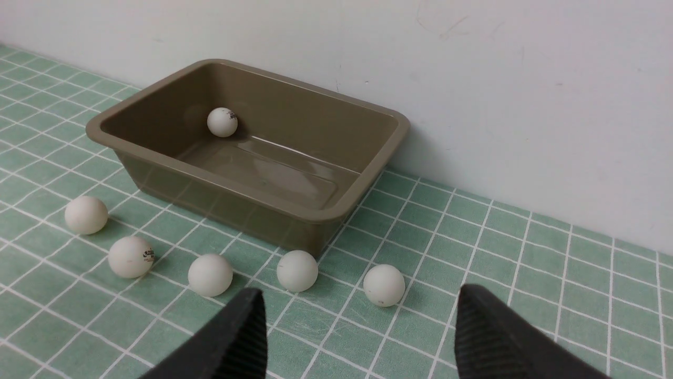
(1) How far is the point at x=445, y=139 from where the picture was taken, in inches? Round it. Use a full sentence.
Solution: The point at x=445, y=139 appears at a camera distance of 23 in.
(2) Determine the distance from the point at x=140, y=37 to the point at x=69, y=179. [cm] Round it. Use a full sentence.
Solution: The point at x=140, y=37 and the point at x=69, y=179 sit about 25 cm from each other.
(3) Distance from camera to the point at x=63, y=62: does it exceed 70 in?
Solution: nope
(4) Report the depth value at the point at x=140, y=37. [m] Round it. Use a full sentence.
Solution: In this image, the depth of the point at x=140, y=37 is roughly 0.70 m.
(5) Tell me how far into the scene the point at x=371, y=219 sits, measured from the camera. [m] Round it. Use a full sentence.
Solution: Relative to the camera, the point at x=371, y=219 sits at a depth of 0.57 m.
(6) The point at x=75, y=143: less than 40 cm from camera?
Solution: nope
